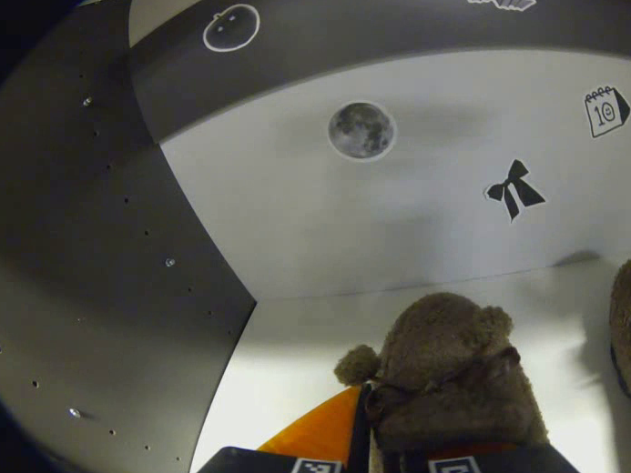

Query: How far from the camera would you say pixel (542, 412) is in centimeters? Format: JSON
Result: {"value_cm": 10.8}
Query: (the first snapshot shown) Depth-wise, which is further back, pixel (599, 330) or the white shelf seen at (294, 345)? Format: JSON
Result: {"value": "white shelf seen at (294, 345)"}
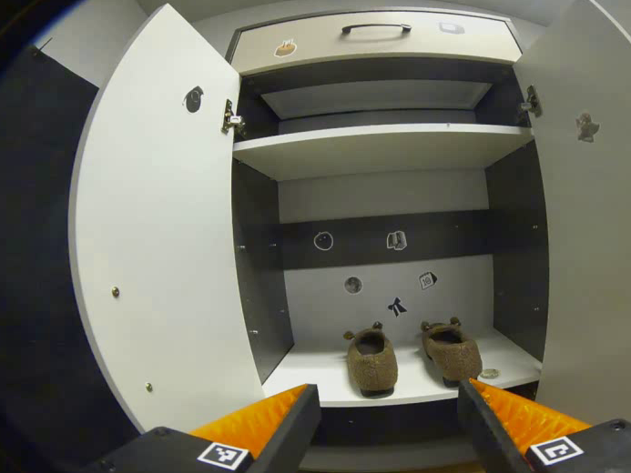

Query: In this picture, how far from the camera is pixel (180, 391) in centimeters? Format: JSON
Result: {"value_cm": 23.7}
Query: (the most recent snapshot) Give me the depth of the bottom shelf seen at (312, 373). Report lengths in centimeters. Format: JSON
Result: {"value_cm": 51.1}
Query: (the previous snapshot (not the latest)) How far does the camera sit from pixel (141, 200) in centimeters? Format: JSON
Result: {"value_cm": 20.0}
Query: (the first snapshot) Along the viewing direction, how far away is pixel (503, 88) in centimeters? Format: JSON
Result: {"value_cm": 12.6}
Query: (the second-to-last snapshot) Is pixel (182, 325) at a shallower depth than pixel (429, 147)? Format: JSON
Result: {"value": false}
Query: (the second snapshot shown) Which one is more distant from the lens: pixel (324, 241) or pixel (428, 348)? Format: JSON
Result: {"value": "pixel (324, 241)"}
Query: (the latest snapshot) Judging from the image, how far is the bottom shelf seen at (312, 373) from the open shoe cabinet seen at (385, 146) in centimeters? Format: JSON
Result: {"value_cm": 49.3}
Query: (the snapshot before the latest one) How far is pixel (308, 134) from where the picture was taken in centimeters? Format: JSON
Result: {"value_cm": 18.0}
